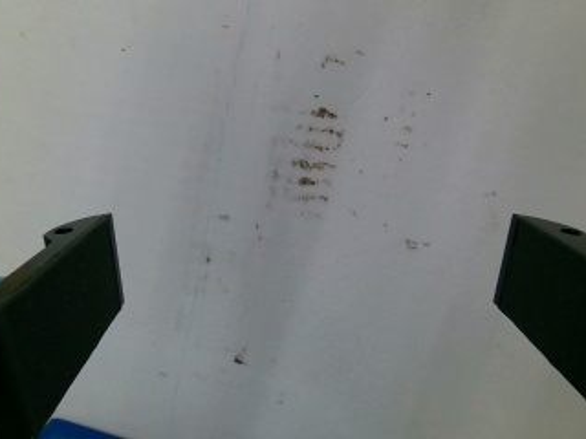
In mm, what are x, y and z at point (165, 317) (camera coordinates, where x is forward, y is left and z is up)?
(275, 90, -69)

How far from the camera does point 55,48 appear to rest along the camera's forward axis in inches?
10.02

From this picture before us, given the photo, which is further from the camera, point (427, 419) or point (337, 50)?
point (427, 419)

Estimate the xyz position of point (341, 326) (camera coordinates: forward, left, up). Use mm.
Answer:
(271, -32, -73)

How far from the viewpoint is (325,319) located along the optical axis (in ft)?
0.888

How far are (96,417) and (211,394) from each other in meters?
0.091

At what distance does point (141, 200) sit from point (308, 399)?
0.593 feet

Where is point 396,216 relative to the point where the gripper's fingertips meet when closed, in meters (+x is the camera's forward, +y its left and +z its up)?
(0.148, -0.062, 0.004)

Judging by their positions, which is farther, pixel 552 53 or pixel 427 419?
pixel 427 419

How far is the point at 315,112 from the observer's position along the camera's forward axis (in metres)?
0.254

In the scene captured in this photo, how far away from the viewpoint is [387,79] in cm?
25.0

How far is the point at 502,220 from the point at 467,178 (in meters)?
0.035

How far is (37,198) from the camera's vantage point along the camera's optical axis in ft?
0.876

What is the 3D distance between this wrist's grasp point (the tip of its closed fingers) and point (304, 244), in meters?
0.153

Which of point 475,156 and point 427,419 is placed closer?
point 475,156

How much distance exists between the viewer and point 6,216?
27.0 cm

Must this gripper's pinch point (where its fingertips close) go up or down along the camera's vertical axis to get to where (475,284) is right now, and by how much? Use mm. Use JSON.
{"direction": "down", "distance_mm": 40}

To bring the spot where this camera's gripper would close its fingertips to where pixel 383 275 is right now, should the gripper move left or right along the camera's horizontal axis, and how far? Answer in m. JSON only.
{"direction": "right", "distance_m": 0.055}

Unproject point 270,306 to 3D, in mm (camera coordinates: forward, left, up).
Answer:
(271, 16, -59)

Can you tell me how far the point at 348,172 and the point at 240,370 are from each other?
156 millimetres

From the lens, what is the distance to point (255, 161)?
0.848ft

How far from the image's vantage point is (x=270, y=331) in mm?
273

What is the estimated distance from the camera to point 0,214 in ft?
0.885

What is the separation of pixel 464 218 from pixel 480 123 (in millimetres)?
60

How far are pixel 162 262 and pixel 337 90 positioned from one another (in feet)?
0.535
